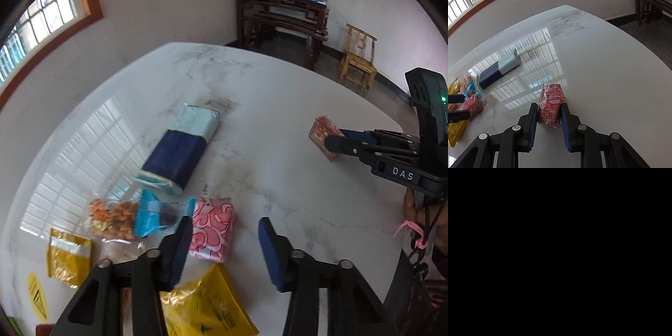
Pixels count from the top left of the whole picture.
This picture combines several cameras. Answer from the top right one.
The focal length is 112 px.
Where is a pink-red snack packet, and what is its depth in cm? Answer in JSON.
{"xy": [551, 105], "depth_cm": 10.8}
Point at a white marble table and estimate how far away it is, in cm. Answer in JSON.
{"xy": [613, 81], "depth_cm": 13.6}
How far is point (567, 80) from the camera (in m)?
0.165
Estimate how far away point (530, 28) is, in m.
0.382
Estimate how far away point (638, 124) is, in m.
0.087
